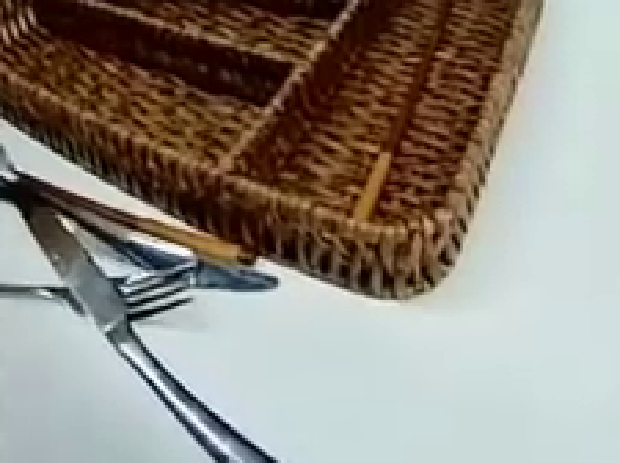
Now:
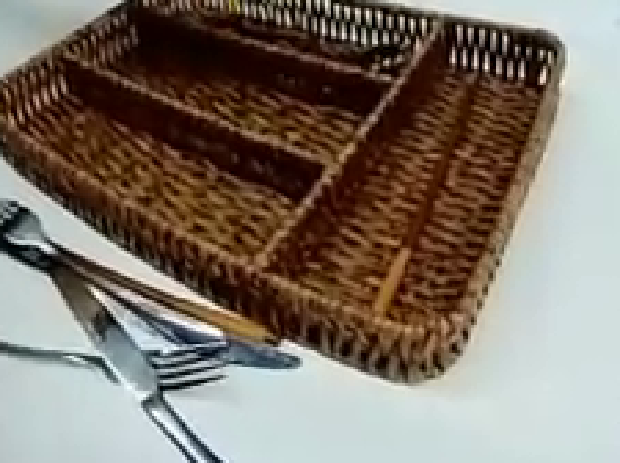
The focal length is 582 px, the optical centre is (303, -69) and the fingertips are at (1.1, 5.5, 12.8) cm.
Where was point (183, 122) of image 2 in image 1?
[148, 37]
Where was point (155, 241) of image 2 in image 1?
[120, 158]
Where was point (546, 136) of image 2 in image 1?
[532, 28]
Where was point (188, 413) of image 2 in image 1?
[157, 345]
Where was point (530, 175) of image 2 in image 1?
[516, 66]
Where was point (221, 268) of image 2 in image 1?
[186, 179]
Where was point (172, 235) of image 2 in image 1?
[134, 146]
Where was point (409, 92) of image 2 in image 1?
out of view
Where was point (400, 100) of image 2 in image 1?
out of view
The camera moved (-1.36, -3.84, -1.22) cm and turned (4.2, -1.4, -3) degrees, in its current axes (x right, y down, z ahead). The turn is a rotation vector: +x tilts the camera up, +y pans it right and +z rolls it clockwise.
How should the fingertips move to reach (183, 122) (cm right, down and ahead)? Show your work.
Match in image 1: (148, 37)
Lens distortion: too large to triangulate
Depth by eye: about 36.4 cm
Right of the camera: about -7.9 cm
Down from the camera: about 12.7 cm
Offset = (right, down, depth) - fingertips = (-7.9, 12.7, 36.4) - (1.1, 5.5, 12.8) = (-9.0, 7.2, 23.6) cm
Between the fingers? no
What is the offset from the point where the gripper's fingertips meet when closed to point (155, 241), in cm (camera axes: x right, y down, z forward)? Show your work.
Match in image 1: (120, 158)
Lens distortion: too large to triangulate
Depth by eye: about 27.5 cm
Right of the camera: about -8.0 cm
Down from the camera: about 16.8 cm
Offset = (right, down, depth) - fingertips = (-8.0, 16.8, 27.5) - (1.1, 5.5, 12.8) = (-9.1, 11.3, 14.7) cm
Between the fingers? no
